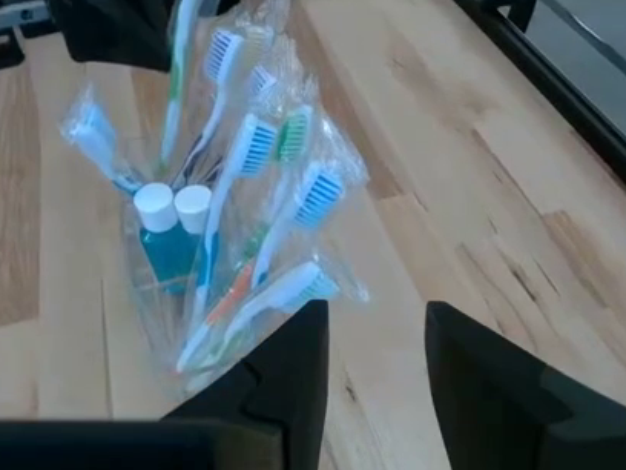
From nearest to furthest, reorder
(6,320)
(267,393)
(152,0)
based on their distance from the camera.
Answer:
(267,393), (152,0), (6,320)

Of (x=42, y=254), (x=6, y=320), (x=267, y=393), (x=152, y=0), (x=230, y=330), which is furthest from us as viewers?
(x=42, y=254)

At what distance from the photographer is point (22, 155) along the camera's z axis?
1.445 feet

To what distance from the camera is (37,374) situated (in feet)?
1.061

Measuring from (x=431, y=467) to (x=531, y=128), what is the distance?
0.336 metres

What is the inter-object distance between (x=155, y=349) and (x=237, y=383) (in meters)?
0.286

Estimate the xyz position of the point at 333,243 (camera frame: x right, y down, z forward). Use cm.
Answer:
(1.6, 0.7, 38.9)

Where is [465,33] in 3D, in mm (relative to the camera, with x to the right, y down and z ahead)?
(179, -236, 576)

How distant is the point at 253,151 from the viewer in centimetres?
21.7

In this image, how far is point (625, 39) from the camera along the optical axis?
2.222m

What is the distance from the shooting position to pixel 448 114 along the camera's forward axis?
485mm

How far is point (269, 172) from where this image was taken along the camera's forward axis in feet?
0.766

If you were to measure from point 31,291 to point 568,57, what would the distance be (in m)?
2.367

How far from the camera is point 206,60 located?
26.1 cm

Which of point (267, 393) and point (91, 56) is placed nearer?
point (267, 393)

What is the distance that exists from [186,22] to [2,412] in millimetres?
259

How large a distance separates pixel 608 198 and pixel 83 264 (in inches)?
17.04

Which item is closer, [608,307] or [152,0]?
[152,0]

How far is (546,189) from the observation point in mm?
428

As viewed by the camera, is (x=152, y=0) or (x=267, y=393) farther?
(x=152, y=0)

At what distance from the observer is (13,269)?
37.1 cm

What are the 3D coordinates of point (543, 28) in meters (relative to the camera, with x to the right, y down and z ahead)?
(1.076, -0.961, 2.270)

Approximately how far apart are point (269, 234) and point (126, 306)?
178mm
